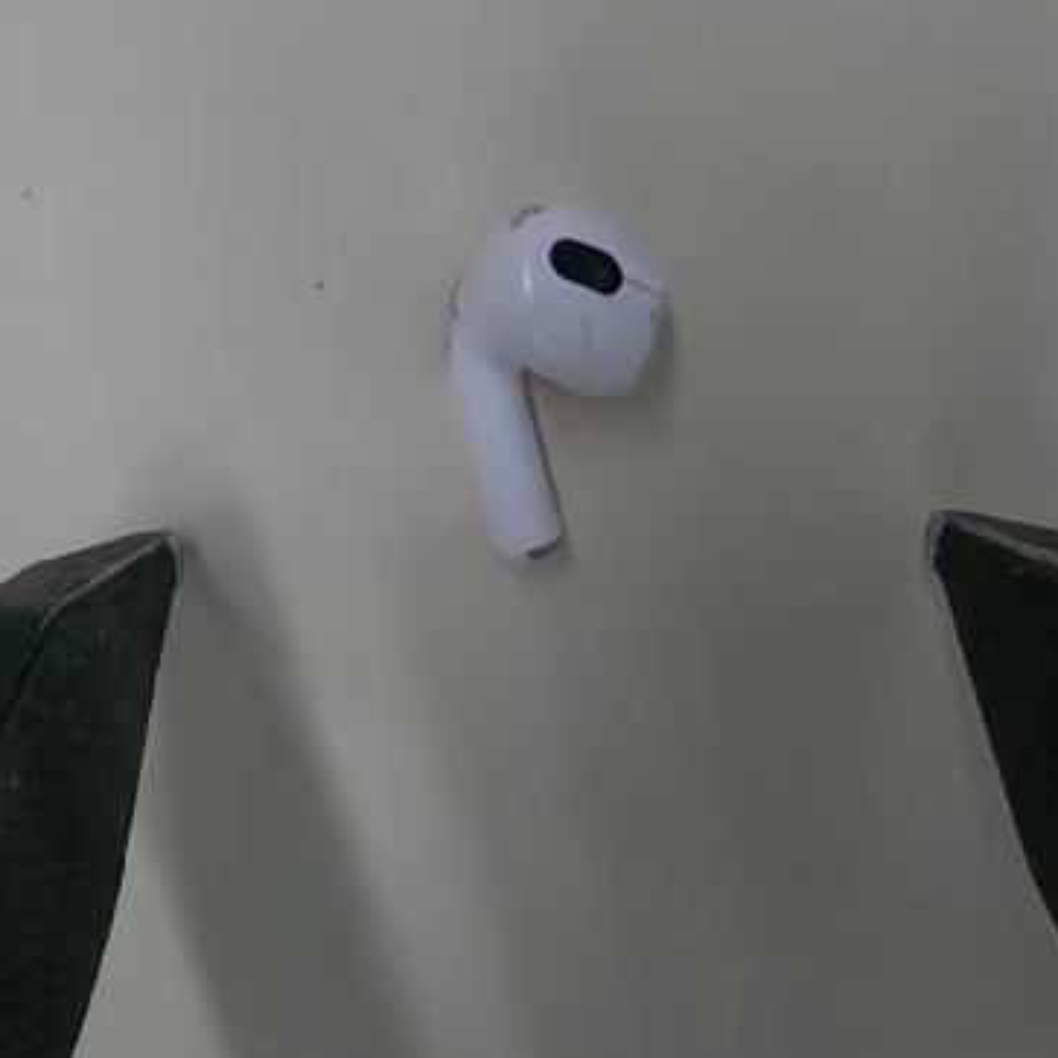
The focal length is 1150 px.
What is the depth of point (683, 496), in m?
0.101
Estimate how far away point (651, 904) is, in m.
0.107
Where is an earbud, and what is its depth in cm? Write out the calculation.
Location: (563, 304)
Edges: (478, 476), (604, 216)
Span in pixels = sqrt((604 - 478)^2 + (476 - 216)^2) = 289 px
Real span: about 2.4 cm
Distance = focal length * real span / span in pixels = 1150 * 2.4 / 289 = 9.6 cm
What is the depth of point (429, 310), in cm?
9.8
